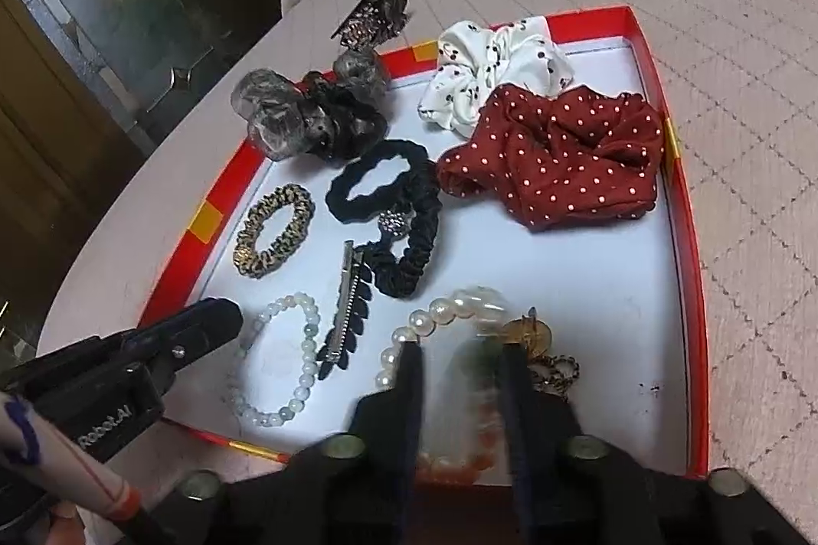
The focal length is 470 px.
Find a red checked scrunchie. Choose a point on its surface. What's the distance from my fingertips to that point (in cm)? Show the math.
Where the fingertips would meet: at (462, 365), depth ≈ 12.9 cm
Red checked scrunchie: at (582, 153), depth ≈ 17.7 cm
Forward = object depth - fingertip depth = 17.7 - 12.9 = 4.8 cm
Right of the fingertips ≈ 4.7 cm
Down from the fingertips ≈ -6.8 cm
Total distance = √(forward² + right² + down²) = √(4.8² + 4.7² + (-6.8)²) = 9.6 cm
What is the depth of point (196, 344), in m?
0.163
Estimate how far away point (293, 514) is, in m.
0.059
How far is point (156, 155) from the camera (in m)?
0.526
